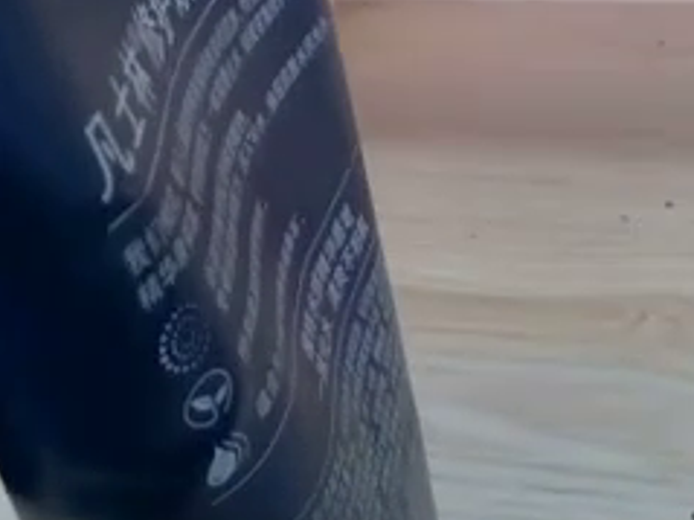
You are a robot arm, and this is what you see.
Seen from the camera, point (654, 428) lies at a depth of twenty-three centimetres.
Relative to the camera, point (535, 13) sits at a depth of forty-one centimetres.
The 3D distance between point (529, 280) and point (535, 13) comes to eighteen centimetres.
Straight-line distance, point (550, 379) to point (553, 504): four centimetres.
From the lens, point (558, 152) is about thirty-two centimetres away.
